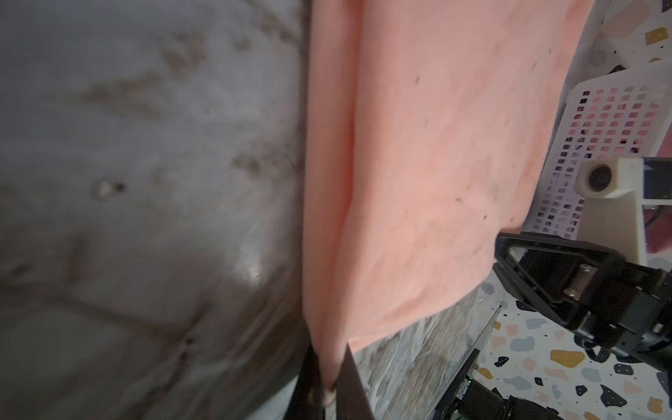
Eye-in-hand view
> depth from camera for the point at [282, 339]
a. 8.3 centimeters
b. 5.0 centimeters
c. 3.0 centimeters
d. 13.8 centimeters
a. 8.3 centimeters
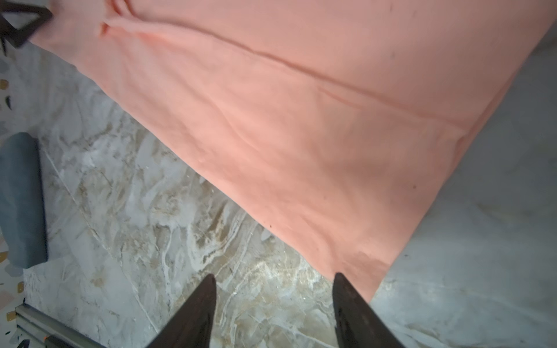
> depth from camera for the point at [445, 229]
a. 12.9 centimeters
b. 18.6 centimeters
a. 12.9 centimeters
